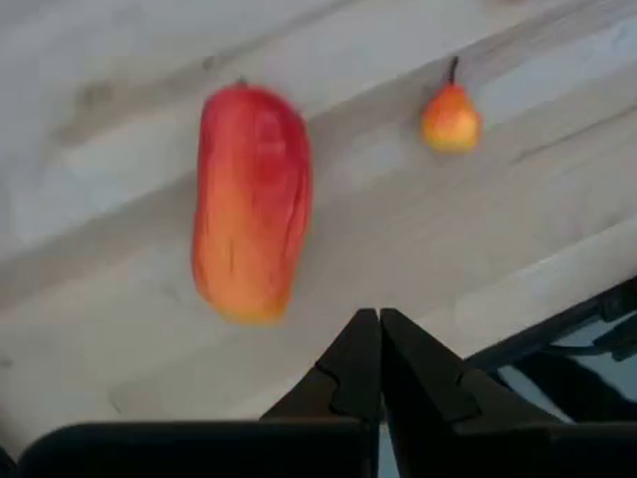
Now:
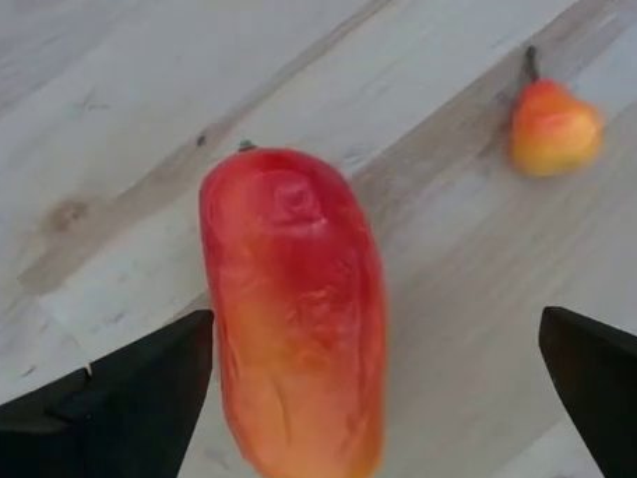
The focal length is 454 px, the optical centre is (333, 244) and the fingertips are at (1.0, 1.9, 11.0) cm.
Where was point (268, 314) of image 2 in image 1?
[234, 196]
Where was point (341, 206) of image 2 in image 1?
[297, 138]
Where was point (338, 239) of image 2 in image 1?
[290, 159]
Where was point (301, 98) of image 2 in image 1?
[286, 52]
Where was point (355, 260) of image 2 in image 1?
[297, 174]
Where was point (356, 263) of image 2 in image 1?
[297, 176]
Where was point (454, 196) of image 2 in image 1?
[378, 149]
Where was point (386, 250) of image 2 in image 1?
[320, 176]
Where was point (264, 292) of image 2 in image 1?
[235, 181]
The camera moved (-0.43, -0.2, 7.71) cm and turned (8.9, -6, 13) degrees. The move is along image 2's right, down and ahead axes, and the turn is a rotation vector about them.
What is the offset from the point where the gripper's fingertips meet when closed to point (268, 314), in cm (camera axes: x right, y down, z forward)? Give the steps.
In image 1: (234, 196)
Lens distortion: small
Corrected for the turn = (234, 196) rotated by (-8.9, 6, -13) degrees = (282, 284)
Parallax in y = 284 − 314 = -30 px
Pixels from centre = 284 − 244 = 40 px
Depth = (focal length × move down − pixels from centre × move ahead) ÷ parallax = (454 × (-0.2) − 40 × 7.71) ÷ (-30) = (-90.8 − 308.4) ÷ (-30) = -399.2 ÷ (-30) = 13.3 cm
Right of the camera = (x − centre x) × depth ÷ focal length = (268 − 333) × 13.3 ÷ 454 = -1.9 cm
Down from the camera = (y − centre y) × depth ÷ focal length = (314 − 244) × 13.3 ÷ 454 = 2.1 cm
From the fingertips = (right, down, depth) − fingertips = (-1.9, 2.1, 13.3) − (1.0, 1.9, 11.0) = (-2.9, 0.2, 2.3) cm
Between the fingers? no
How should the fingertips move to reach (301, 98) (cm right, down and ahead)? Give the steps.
In image 1: (286, 52)
Lens distortion: small
Corrected for the turn = (286, 52) rotated by (-8.9, 6, -13) degrees = (303, 141)
Parallax in y = 141 − 98 = 43 px
Pixels from centre = 141 − 244 = -103 px
Depth = (focal length × move down − pixels from centre × move ahead) ÷ parallax = (454 × (-0.2) − (-103) × 7.71) ÷ 43 = (-90.8 − (-794.13)) ÷ 43 = 703.33 ÷ 43 = 16.4 cm
Right of the camera = (x − centre x) × depth ÷ focal length = (301 − 333) × 16.4 ÷ 454 = -1.2 cm
Down from the camera = (y − centre y) × depth ÷ focal length = (98 − 244) × 16.4 ÷ 454 = -5.3 cm
From the fingertips = (right, down, depth) − fingertips = (-1.2, -5.3, 16.4) − (1.0, 1.9, 11.0) = (-2.2, -7.2, 5.4) cm
Between the fingers? no
